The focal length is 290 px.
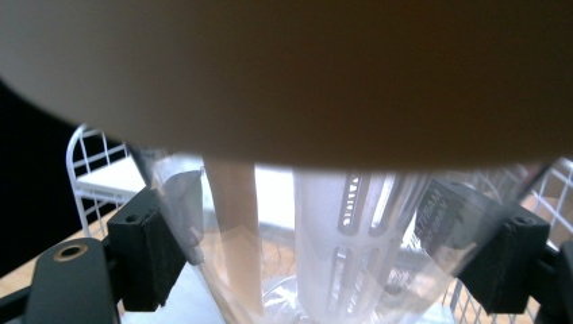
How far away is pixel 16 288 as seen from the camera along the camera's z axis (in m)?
0.406

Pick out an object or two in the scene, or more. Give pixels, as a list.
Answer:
- see-through cup wall [338,236]

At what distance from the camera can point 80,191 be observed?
28.1 cm

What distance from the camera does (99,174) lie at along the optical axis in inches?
11.44
